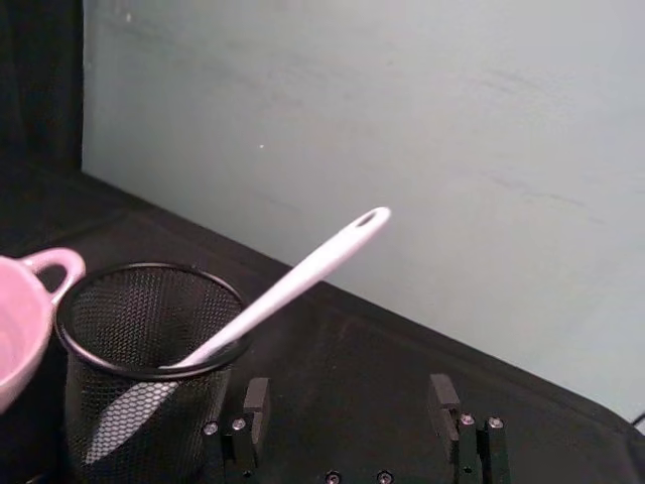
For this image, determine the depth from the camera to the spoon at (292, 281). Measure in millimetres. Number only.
179
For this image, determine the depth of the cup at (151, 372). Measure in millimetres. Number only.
155
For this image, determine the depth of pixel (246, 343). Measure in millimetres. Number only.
188
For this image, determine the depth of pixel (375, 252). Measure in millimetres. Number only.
771
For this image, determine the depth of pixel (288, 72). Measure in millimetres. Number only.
702
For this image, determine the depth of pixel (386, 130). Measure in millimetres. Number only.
687
